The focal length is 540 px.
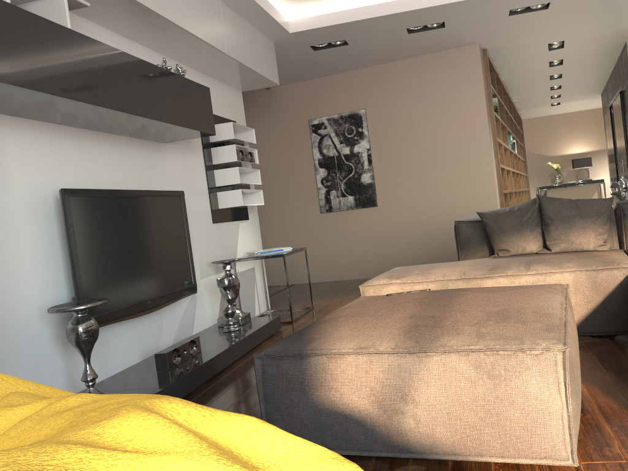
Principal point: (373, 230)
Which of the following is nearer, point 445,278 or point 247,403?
point 247,403

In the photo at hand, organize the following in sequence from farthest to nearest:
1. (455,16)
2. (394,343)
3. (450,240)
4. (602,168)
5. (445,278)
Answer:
(602,168) → (450,240) → (455,16) → (445,278) → (394,343)

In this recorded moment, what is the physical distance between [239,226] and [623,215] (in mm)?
3072

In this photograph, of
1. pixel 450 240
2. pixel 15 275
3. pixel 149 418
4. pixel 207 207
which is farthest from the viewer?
pixel 450 240

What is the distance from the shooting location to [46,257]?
101 inches

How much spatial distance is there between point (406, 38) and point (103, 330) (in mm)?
3985

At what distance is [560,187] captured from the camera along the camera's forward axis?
1224 centimetres

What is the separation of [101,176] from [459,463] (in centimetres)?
246

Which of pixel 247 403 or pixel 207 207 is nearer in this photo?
pixel 247 403

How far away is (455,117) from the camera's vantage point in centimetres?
608

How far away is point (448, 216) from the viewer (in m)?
6.20

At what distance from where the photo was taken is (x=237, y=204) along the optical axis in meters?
4.35

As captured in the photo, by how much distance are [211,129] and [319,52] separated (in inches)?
92.1

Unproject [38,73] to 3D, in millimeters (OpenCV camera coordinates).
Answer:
(-1333, -622, 2148)

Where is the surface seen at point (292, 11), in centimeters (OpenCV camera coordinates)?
(-73, -197, 488)

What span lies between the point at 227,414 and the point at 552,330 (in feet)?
4.70

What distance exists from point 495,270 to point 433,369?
5.03 ft

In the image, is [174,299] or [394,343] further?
[174,299]

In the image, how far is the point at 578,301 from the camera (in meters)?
2.86

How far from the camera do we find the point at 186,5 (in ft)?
11.3

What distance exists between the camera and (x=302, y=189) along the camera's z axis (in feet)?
22.2

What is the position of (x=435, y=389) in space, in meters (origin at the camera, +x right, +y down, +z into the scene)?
(0.19, 0.49, 1.65)

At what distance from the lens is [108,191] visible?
112 inches
